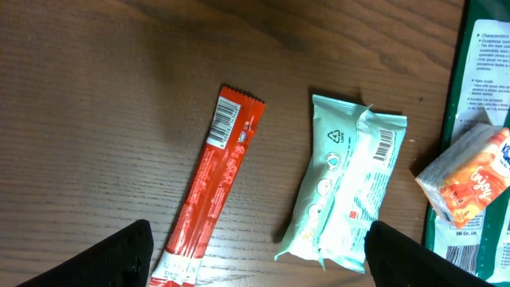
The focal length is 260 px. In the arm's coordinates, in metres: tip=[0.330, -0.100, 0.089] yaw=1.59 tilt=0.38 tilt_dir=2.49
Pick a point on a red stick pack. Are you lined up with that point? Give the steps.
Red stick pack: pixel (240, 108)
Spot straight below the gripper: (224, 171)
Offset right in the image ~ 0.012 m
Offset up in the image ~ 0.044 m
Image right, in the arm's axes = (cos(yaw), sin(yaw)) = (cos(1.59), sin(1.59)) = (-0.019, 1.000)
Image up, in the arm's axes = (-sin(yaw), cos(yaw)) = (-1.000, -0.019)
Move = offset right * image right + offset up * image up = 0.012 * (-0.019, 1.000) + 0.044 * (-1.000, -0.019) = (-0.044, 0.011) m
Target = tip + move = (0.330, -0.100) + (-0.044, 0.011) = (0.286, -0.089) m
Length of the move = sqrt((-0.044)**2 + 0.011**2) = 0.045 m
Lined up (within 0.02 m)? 0.045 >= 0.02, so no
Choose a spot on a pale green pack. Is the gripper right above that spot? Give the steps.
Pale green pack: pixel (358, 135)
Spot straight below the gripper: (224, 171)
Offset right in the image ~ 0.093 m
Offset up in the image ~ 0.026 m
Image right, in the arm's axes = (cos(yaw), sin(yaw)) = (cos(1.59), sin(1.59)) = (-0.019, 1.000)
Image up, in the arm's axes = (-sin(yaw), cos(yaw)) = (-1.000, -0.019)
Move = offset right * image right + offset up * image up = 0.093 * (-0.019, 1.000) + 0.026 * (-1.000, -0.019) = (-0.028, 0.093) m
Target = tip + move = (0.330, -0.100) + (-0.028, 0.093) = (0.302, -0.007) m
Length of the move = sqrt((-0.028)**2 + 0.093**2) = 0.097 m
Lined up (within 0.02 m)? 0.097 >= 0.02, so no
